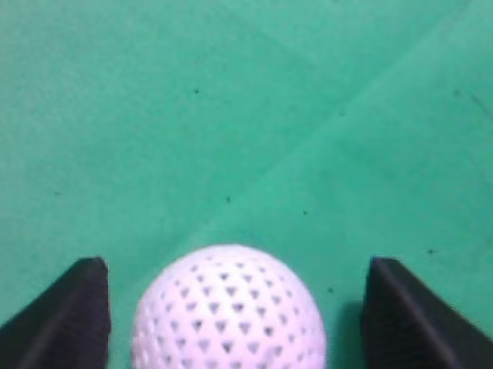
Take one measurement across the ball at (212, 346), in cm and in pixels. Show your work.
Real span ≈ 3.7 cm
Edges: (131, 346), (325, 346)
Span in the image = 325 − 131 = 194 px
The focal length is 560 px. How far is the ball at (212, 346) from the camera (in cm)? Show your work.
Depth = focal length × real span / span in the image = 560 × 3.7 / 194 = 10.7 cm
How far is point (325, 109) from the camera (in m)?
0.143
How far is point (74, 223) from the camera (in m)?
0.143
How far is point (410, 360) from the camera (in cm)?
9.4
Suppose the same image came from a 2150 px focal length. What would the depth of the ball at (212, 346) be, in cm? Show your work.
Depth = focal length × real span / span in the image = 2150 × 3.7 / 194 = 41.0 cm
